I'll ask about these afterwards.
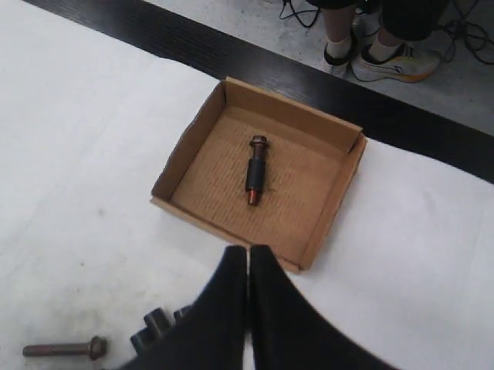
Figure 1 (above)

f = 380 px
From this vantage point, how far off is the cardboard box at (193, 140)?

40.7 cm.

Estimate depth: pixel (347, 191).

40.7 cm.

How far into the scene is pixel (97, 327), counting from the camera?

36.4 cm.

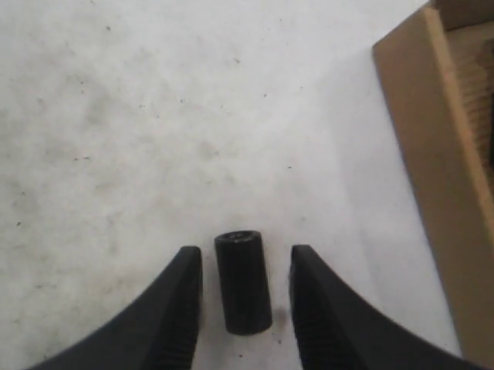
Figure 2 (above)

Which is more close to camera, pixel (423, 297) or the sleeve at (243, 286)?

The sleeve at (243, 286).

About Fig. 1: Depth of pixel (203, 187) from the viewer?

41.4 cm.

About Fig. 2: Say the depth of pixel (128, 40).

14.5 cm.

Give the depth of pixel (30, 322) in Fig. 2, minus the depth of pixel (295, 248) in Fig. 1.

-24.9 cm.

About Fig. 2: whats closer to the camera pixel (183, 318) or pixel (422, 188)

Pixel (183, 318).

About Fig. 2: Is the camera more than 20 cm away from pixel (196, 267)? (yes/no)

No.

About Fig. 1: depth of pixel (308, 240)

38.6 cm.

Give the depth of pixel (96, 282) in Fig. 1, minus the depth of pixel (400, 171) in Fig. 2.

21.9 cm.

